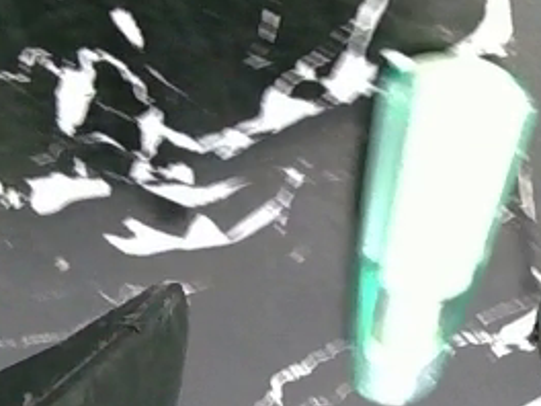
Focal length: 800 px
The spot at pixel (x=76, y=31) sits 14 centimetres from the camera.
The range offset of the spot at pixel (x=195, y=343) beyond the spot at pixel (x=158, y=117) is 3 centimetres.
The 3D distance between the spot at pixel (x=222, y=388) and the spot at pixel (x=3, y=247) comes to 6 centimetres.
